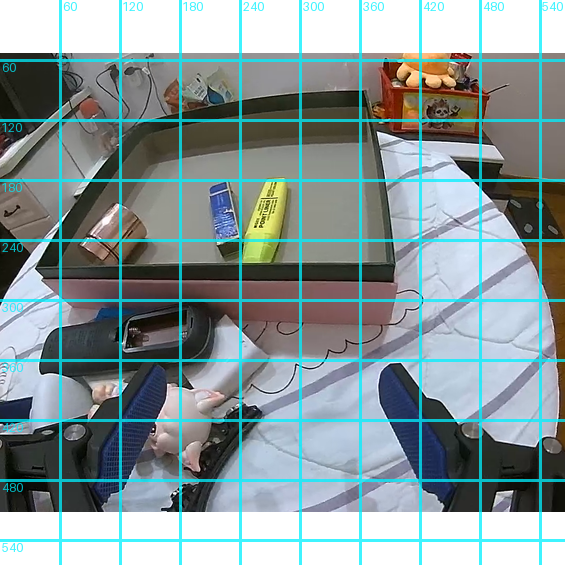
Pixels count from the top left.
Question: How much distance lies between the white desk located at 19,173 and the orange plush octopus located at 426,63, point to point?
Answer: 1.31 metres

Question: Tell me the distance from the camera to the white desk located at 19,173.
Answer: 0.72 metres

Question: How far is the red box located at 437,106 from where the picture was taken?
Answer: 0.78 metres

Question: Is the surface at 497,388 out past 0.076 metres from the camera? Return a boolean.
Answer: True

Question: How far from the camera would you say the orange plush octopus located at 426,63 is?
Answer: 0.70 metres

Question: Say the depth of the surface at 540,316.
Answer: 0.18 metres

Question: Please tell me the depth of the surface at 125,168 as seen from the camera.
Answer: 0.33 metres

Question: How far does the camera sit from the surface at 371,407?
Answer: 0.17 metres

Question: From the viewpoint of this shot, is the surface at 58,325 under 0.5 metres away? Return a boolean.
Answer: True

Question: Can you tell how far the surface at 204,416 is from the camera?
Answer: 0.16 metres

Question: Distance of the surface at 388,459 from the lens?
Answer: 0.15 metres

